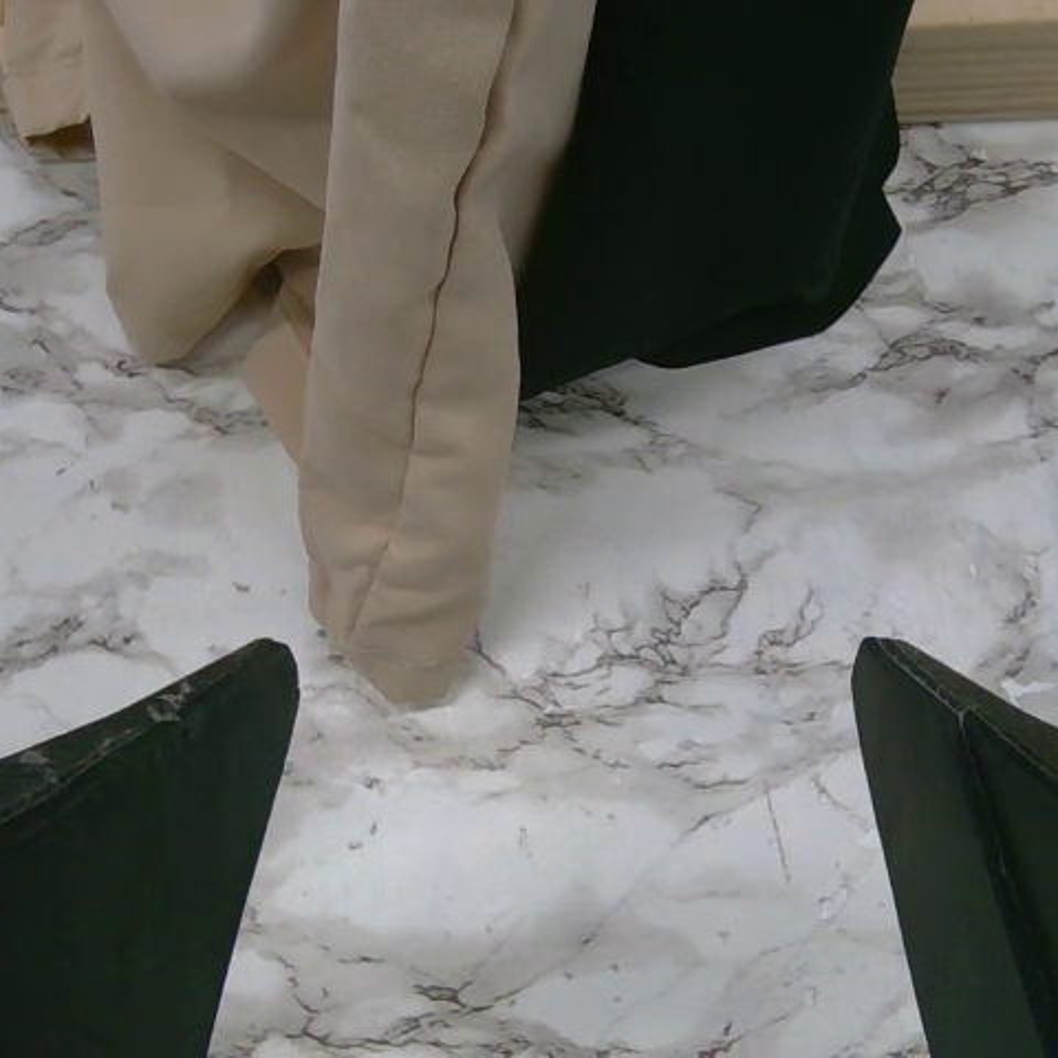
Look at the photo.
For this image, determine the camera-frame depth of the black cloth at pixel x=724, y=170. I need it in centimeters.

23.6

